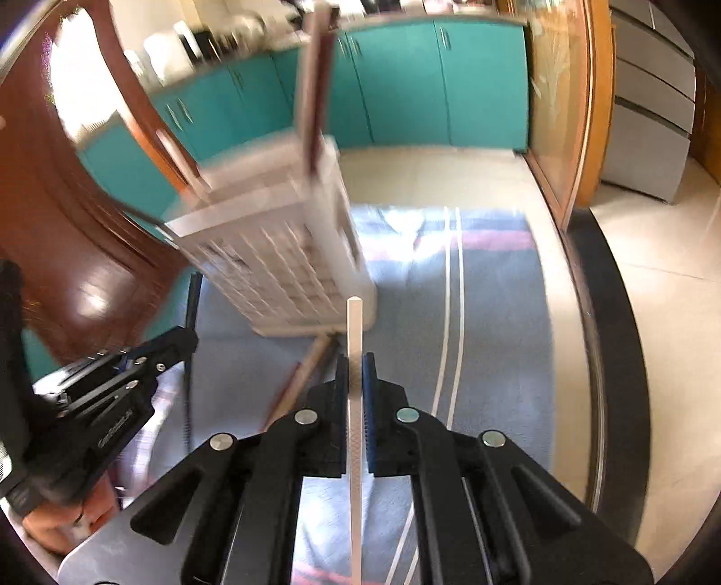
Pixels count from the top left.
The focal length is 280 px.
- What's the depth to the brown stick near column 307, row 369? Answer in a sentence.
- It's 246mm away.
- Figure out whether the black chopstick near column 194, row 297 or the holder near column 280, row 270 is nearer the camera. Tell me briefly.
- The black chopstick, it seems.
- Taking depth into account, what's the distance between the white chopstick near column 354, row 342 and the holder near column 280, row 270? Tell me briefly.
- Straight line: 117mm.
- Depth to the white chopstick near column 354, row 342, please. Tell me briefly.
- 124mm from the camera.
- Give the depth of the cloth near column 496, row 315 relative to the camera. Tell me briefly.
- Maybe 220mm.
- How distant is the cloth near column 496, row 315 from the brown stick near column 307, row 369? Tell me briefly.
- About 176mm apart.
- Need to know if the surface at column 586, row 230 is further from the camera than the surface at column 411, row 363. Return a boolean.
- True
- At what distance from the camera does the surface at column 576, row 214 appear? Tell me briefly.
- Looks like 845mm.
